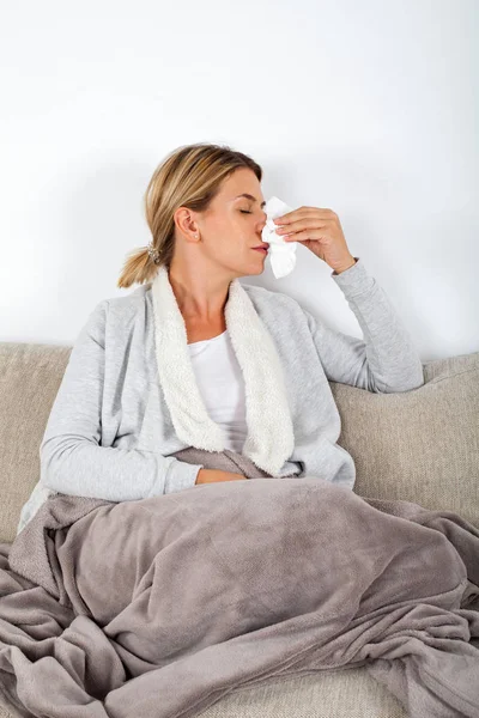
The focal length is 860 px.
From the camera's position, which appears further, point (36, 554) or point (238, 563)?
point (36, 554)

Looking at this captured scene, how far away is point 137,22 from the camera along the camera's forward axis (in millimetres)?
2209

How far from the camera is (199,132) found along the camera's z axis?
223 centimetres

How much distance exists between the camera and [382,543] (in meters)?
1.46

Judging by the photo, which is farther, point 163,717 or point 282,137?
point 282,137

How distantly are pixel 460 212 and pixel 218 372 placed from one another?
2.44 ft

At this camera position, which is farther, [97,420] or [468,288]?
[468,288]

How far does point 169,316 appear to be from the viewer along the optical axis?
76.7 inches

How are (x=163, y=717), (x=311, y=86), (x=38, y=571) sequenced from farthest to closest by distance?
1. (x=311, y=86)
2. (x=38, y=571)
3. (x=163, y=717)

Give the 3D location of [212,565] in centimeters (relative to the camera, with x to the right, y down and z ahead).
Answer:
(-5, 35, 144)

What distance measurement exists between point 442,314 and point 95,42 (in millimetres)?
1145

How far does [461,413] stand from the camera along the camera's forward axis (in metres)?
1.90

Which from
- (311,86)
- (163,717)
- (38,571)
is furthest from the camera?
(311,86)

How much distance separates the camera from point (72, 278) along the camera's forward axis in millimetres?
2342

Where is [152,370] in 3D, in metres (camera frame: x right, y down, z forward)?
(-0.19, 0.03, 1.93)

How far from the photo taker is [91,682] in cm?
143

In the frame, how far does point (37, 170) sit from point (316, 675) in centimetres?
150

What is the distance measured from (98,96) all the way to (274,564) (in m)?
1.38

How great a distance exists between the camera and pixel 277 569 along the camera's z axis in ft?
4.72

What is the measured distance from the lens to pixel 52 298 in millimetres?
2359

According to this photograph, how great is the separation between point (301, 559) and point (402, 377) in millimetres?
668

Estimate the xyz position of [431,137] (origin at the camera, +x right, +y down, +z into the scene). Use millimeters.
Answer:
(477, -551, 2133)

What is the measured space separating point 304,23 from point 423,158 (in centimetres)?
45
